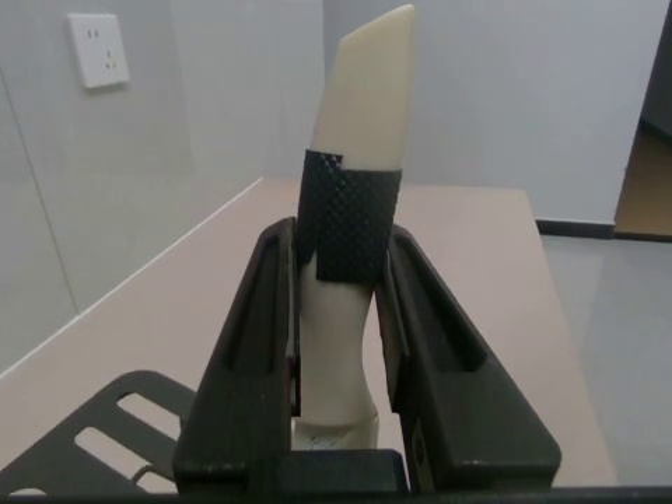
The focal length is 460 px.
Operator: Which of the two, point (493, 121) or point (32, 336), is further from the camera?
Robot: point (493, 121)
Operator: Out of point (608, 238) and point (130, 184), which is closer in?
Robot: point (130, 184)
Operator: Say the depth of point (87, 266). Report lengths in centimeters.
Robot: approx. 55.0 cm
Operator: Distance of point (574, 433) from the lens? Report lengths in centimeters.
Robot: approx. 39.3 cm
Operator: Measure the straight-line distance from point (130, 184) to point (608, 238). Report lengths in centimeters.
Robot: approx. 225.5 cm
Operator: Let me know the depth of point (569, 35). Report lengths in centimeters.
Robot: approx. 179.3 cm
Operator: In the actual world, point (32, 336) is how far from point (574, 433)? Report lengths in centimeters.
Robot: approx. 54.5 cm
